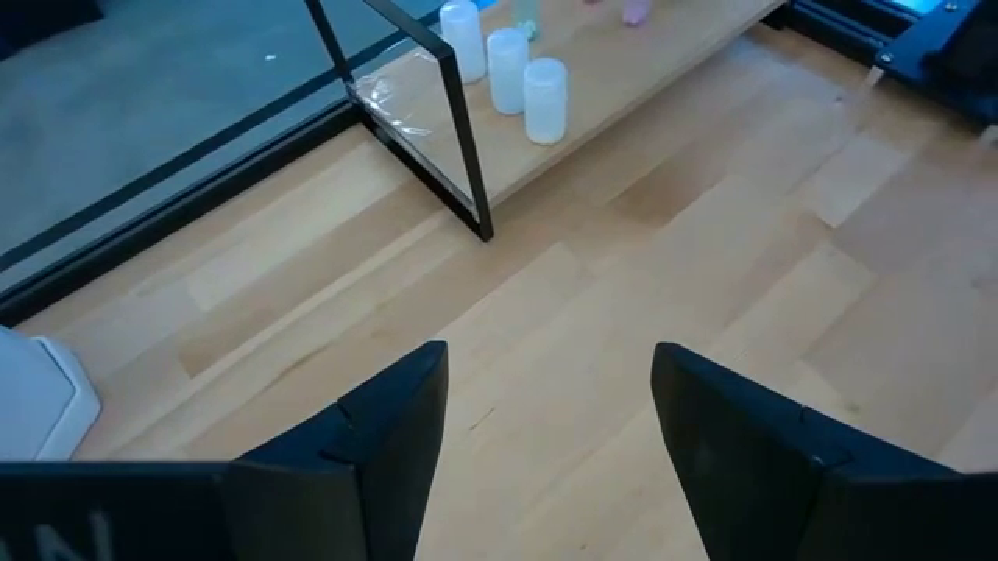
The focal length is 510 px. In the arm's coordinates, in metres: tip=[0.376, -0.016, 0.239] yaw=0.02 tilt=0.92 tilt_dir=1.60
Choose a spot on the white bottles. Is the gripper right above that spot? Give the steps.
White bottles: pixel (507, 70)
Going straight down, the gripper lands at: (525, 524)
Error right in the image ≈ -0.009 m
Error up in the image ≈ 0.310 m
Image right, in the arm's axes = (cos(yaw), sin(yaw)) = (cos(0.02), sin(0.02)) = (1.000, 0.020)
Image up, in the arm's axes = (-sin(yaw), cos(yaw)) = (-0.020, 1.000)
Move = error right · image right + error up · image up = -0.009 · (1.000, 0.020) + 0.310 · (-0.020, 1.000) = (-0.015, 0.310) m
Target = tip + move = (0.376, -0.016) + (-0.015, 0.310) = (0.361, 0.294) m
Distance to move = √((-0.015)² + 0.310²) = 0.310 m
Lined up (within 0.02 m)? 0.310 ≥ 0.02, so no
